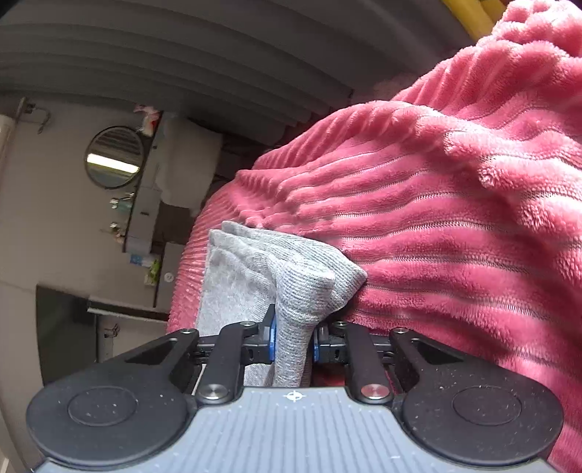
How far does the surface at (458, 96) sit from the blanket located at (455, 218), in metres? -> Straight line: 0.058 m.
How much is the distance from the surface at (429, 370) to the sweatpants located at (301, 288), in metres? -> It comes to 0.057 m.
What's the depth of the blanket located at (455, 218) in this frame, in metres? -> Close to 0.086 m.
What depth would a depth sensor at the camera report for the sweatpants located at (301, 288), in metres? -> The depth is 0.105 m.
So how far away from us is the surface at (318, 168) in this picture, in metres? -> The depth is 0.175 m.
